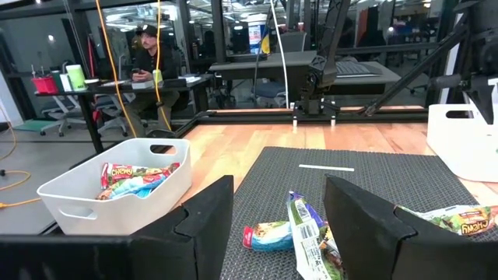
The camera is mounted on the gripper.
Query: Which way is the thin white stick at column 328, row 168 from the fingertips, left or right, and how far?
Result: Right by 14.0 centimeters
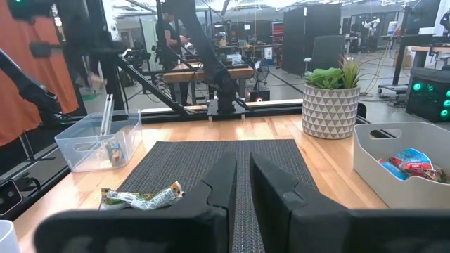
Query: Which way is the greenish-gold bar at column 140, row 198 from the fingertips, left or right, and how far?
Result: Left by 14.4 centimeters
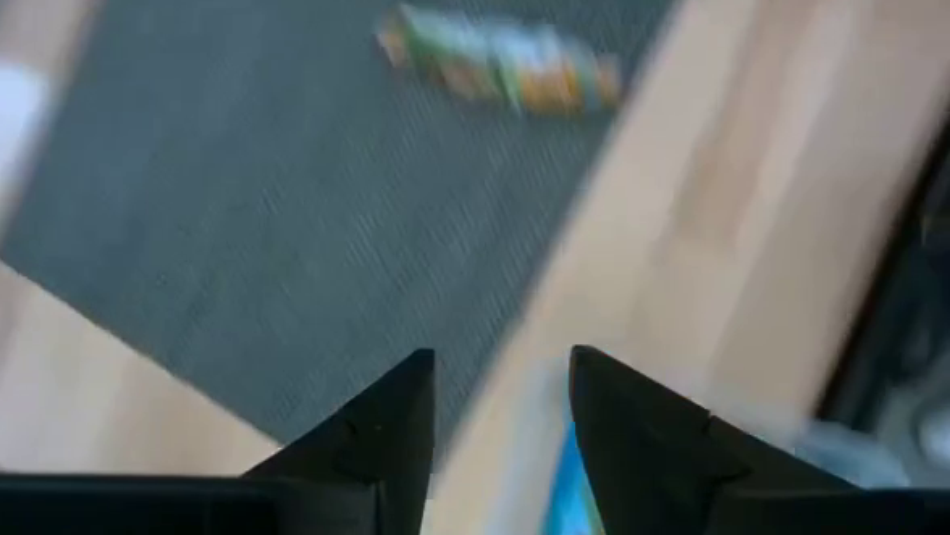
Query: Which way is the blue wrapper at column 572, row 500 from the fingertips, left or right, and how far?
Result: Right by 6.1 centimeters
